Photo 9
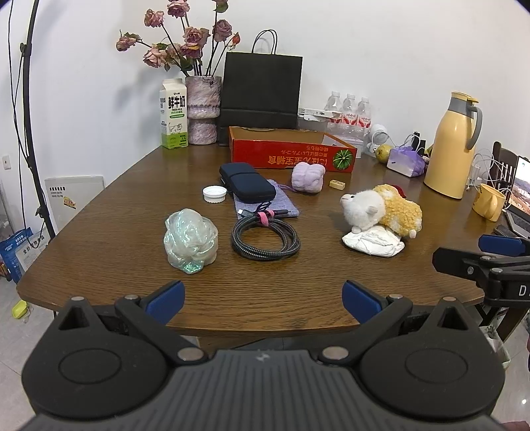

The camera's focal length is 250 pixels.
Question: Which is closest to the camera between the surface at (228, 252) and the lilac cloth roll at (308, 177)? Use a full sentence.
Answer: Of the surface at (228, 252) and the lilac cloth roll at (308, 177), nearest the camera position is the surface at (228, 252).

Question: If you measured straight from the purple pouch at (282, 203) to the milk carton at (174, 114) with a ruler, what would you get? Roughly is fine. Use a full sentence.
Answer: The vector from the purple pouch at (282, 203) to the milk carton at (174, 114) has a length of 516 millimetres.

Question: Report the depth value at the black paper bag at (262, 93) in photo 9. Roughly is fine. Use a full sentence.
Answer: The distance from the camera to the black paper bag at (262, 93) in photo 9 comes out to 724 millimetres.

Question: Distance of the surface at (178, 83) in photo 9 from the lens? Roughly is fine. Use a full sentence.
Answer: The distance from the camera to the surface at (178, 83) in photo 9 is 675 millimetres.

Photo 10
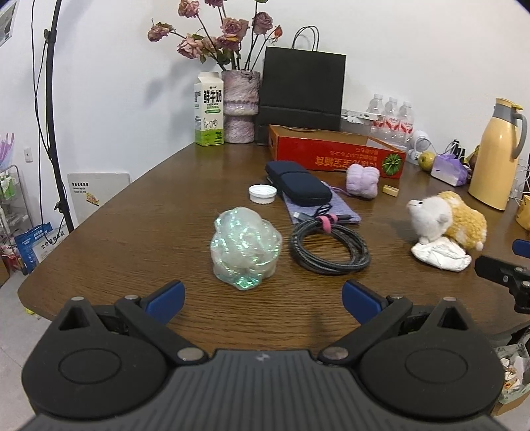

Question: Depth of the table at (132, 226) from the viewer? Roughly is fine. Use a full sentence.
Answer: The image puts the table at (132, 226) at a depth of 289 millimetres.

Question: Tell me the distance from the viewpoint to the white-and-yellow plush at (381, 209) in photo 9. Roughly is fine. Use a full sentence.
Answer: In camera coordinates, the white-and-yellow plush at (381, 209) in photo 9 has a depth of 339 millimetres.

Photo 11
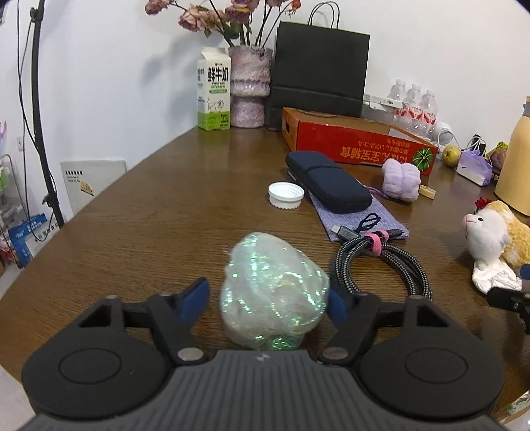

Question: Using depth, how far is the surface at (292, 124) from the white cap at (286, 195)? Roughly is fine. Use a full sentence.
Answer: The Euclidean distance from the surface at (292, 124) to the white cap at (286, 195) measures 237 millimetres.

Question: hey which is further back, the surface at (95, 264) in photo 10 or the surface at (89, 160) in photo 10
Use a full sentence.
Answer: When the surface at (95, 264) in photo 10 and the surface at (89, 160) in photo 10 are compared by camera distance, the farther is the surface at (89, 160) in photo 10.

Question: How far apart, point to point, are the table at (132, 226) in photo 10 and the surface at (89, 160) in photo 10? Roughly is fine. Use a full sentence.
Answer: The 3D distance between the table at (132, 226) in photo 10 and the surface at (89, 160) in photo 10 comes to 947 millimetres.

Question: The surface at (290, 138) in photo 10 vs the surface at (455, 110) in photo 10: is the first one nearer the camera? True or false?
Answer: true

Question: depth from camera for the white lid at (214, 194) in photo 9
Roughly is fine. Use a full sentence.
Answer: The distance between the lens and the white lid at (214, 194) in photo 9 is 410 millimetres.

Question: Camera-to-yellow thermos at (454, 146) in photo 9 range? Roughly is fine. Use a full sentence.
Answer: The camera sees the yellow thermos at (454, 146) in photo 9 at a depth of 512 millimetres.

